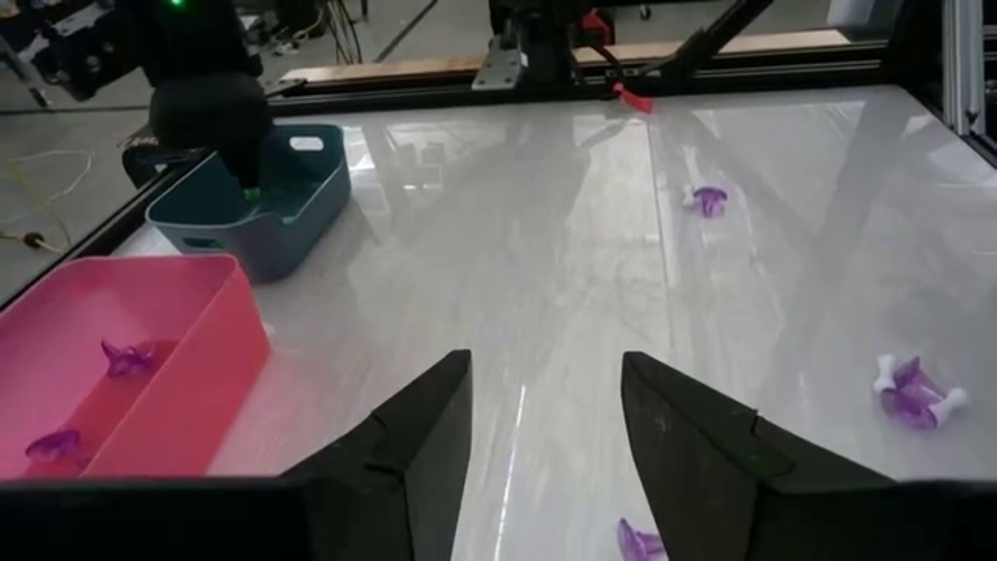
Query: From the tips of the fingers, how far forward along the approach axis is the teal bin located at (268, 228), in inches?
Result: The axial distance from the jaws to the teal bin located at (268, 228) is 9.5 in.
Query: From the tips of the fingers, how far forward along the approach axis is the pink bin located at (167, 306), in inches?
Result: The axial distance from the jaws to the pink bin located at (167, 306) is 7.9 in.
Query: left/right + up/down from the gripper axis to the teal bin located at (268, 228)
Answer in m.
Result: To line the gripper up with the teal bin located at (268, 228) in its own frame, it should move 0.172 m to the left and 0.026 m down.
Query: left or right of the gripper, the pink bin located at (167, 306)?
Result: From the hand's current position, the pink bin located at (167, 306) is to the left.
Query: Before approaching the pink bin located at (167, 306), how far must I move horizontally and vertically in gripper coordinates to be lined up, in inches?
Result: The in-plane displacement from the gripper axis to the pink bin located at (167, 306) amounts to 8.9 in to the left and 2.6 in down.
